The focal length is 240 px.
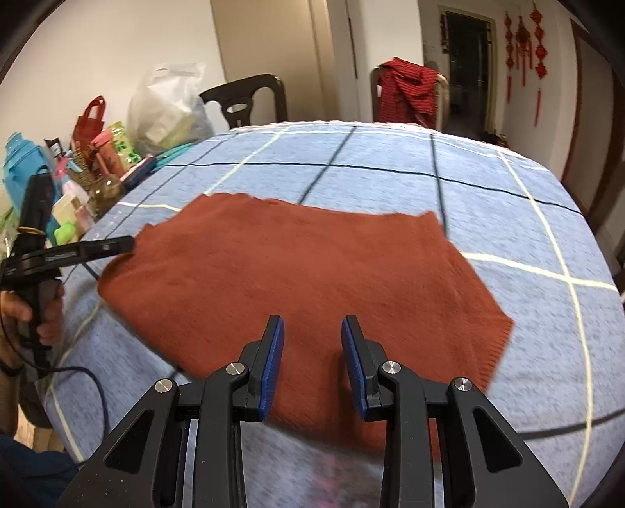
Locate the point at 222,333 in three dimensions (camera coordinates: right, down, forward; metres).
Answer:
(-0.058, 0.047, 0.147)

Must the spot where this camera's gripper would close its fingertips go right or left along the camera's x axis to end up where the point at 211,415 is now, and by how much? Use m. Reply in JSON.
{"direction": "left", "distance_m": 0.029}

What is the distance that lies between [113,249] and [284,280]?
192 millimetres

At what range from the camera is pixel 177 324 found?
0.505ft

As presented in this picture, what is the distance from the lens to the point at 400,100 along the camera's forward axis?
87.1 cm

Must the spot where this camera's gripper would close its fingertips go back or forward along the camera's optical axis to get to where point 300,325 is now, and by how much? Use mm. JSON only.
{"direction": "forward", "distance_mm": 22}

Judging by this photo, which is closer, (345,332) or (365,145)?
(345,332)

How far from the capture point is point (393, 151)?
0.36 meters

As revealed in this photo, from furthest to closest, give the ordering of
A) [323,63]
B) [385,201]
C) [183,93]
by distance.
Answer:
[323,63] > [183,93] > [385,201]

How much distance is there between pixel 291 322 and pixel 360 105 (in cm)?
156.5

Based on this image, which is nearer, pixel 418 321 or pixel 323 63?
pixel 418 321

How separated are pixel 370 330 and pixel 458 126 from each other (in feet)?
12.96

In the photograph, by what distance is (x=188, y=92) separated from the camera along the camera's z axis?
62.9 cm

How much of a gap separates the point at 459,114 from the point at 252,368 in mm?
4571

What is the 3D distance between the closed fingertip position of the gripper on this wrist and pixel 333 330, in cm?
2.2

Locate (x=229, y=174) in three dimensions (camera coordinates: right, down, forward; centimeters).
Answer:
(-13.9, -15.0, 37.6)

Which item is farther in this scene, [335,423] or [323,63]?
[323,63]

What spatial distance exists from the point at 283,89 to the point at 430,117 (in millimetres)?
684

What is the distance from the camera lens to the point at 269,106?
2.620 feet

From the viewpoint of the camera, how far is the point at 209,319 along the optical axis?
0.16 metres

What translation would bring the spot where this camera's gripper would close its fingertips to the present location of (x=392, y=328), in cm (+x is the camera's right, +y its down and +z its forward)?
(5.1, 0.5, 1.5)

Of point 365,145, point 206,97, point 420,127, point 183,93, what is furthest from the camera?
point 206,97

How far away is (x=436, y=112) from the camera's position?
0.87 meters

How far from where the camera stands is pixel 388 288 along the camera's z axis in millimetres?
169

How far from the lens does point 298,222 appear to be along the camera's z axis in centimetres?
24.2

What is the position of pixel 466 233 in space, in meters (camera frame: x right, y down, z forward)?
(0.158, -0.030, 0.207)

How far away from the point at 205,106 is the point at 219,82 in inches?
15.46
